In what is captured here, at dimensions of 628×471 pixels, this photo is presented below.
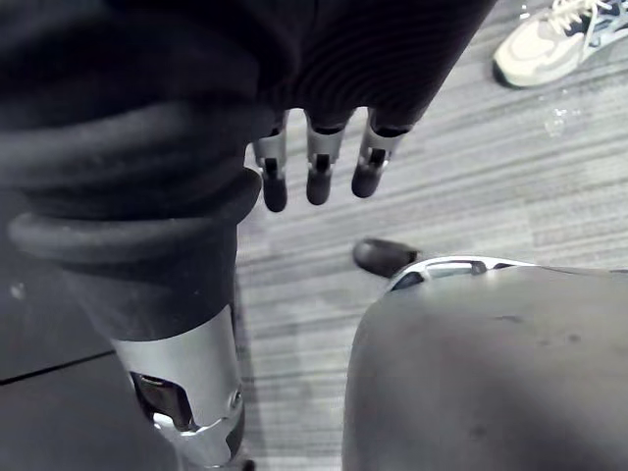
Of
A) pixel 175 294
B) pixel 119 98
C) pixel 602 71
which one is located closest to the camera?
pixel 119 98

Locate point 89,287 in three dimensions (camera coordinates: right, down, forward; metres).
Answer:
(-0.045, 0.008, 0.062)

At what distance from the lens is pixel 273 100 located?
6.9 cm

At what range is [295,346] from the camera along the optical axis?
629 mm

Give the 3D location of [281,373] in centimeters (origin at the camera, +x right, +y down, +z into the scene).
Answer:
(-5.6, 27.4, 63.8)

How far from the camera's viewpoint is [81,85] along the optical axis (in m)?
0.04

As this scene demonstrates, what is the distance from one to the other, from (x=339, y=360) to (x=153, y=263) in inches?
23.31

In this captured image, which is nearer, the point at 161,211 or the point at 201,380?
the point at 161,211

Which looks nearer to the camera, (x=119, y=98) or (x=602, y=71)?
(x=119, y=98)

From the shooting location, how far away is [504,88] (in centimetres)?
53.1

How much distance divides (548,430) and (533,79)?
633 mm

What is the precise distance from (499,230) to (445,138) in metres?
0.19

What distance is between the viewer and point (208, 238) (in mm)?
65

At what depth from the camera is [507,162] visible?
524 millimetres

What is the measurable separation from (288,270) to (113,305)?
1.892ft

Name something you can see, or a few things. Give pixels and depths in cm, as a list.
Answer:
- pale shoe [549, 38]: 45.8 cm

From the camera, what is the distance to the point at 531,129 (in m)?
0.52

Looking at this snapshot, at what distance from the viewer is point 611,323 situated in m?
0.09
